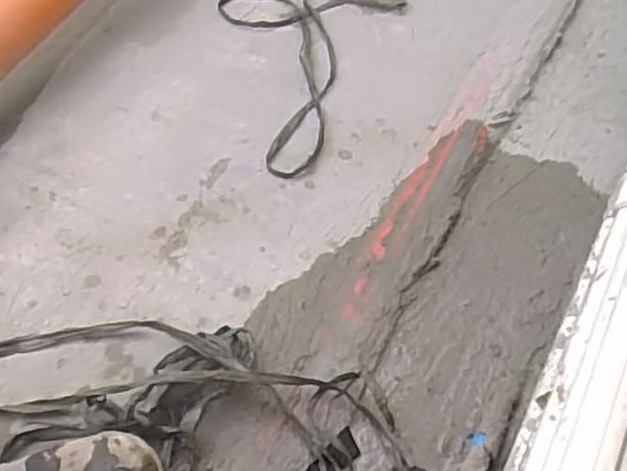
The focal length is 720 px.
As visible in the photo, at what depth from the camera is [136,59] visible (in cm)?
101.2

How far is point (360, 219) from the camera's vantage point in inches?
32.97

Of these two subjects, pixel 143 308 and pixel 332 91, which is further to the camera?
pixel 332 91

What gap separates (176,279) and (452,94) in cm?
44.6

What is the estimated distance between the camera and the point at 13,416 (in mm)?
659

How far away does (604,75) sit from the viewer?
3.282 feet

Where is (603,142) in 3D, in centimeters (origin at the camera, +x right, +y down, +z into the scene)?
(35.2, -11.3, 91.6)

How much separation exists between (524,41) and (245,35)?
390 mm

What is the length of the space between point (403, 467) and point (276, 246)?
0.281 metres

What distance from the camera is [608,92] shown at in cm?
97.7

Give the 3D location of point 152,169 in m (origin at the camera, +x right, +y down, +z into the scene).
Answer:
(-0.201, -0.082, 0.885)

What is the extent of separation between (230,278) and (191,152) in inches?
8.04

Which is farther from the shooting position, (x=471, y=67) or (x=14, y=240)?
(x=471, y=67)

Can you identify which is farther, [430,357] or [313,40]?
[313,40]

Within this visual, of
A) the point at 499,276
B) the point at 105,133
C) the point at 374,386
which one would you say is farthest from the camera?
the point at 105,133

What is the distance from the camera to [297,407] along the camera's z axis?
0.670 m

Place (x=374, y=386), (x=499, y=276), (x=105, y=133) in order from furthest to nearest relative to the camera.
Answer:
(x=105, y=133) > (x=499, y=276) > (x=374, y=386)

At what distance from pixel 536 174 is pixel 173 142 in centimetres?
44.7

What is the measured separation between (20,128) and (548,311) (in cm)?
67.7

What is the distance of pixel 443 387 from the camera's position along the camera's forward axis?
0.700 metres

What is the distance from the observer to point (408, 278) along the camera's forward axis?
0.768 meters

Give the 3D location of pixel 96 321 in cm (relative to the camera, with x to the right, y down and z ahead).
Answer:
(-22.7, 9.0, 73.3)

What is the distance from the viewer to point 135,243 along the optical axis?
0.805 metres
